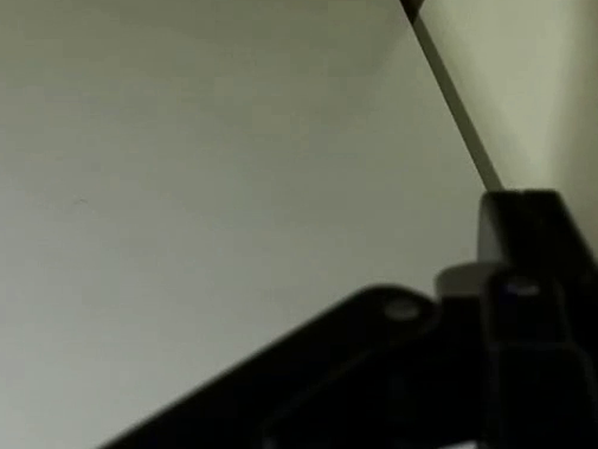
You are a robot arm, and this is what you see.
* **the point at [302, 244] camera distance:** 868 mm
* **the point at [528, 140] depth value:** 1135 mm
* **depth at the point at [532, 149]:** 1120 mm
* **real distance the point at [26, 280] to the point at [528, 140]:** 691 mm
